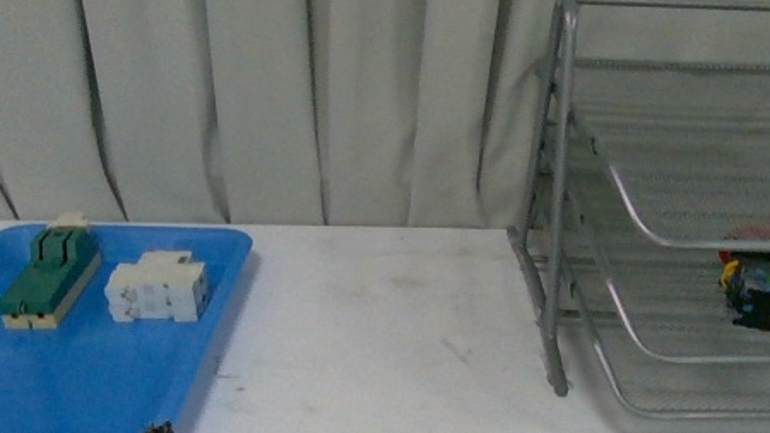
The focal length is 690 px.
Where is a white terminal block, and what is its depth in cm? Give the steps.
Pixel: (156, 291)
Endpoints: (106, 286), (207, 286)
Size in the image = 207 - 106 = 101 px
True size ≈ 8.2 cm
Distance from the camera = focal length × true size / size in the image = 690 × 8.2 / 101 = 56.0 cm
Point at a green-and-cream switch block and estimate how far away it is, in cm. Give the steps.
Pixel: (50, 276)
Endpoints: (17, 329), (85, 225)
Size in the image = √((85 - 17)² + (329 - 225)²) = 124 px
True size ≈ 11.1 cm
Distance from the camera = focal length × true size / size in the image = 690 × 11.1 / 124 = 61.8 cm
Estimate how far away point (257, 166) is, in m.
0.703
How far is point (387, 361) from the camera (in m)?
0.553
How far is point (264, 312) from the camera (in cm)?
61.5
